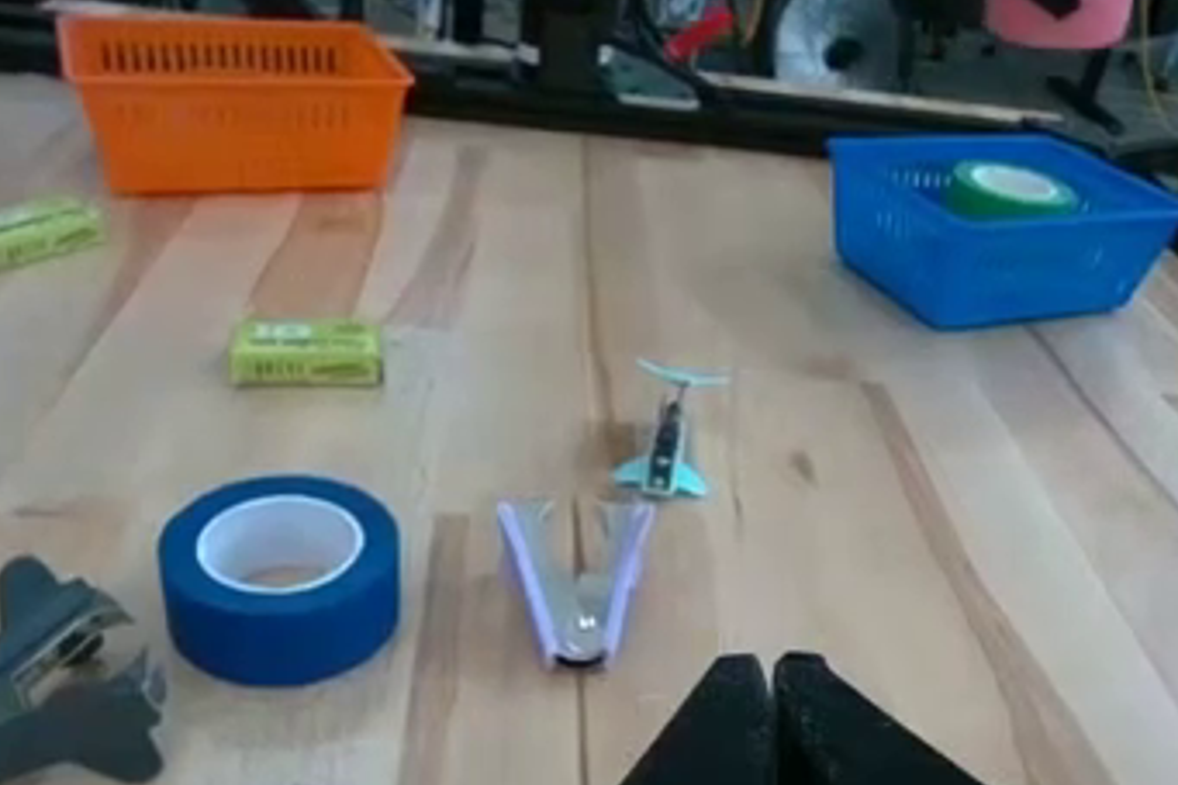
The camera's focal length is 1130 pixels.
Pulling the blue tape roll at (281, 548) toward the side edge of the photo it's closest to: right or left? Left
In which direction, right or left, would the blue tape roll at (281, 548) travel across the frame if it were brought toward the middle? Right
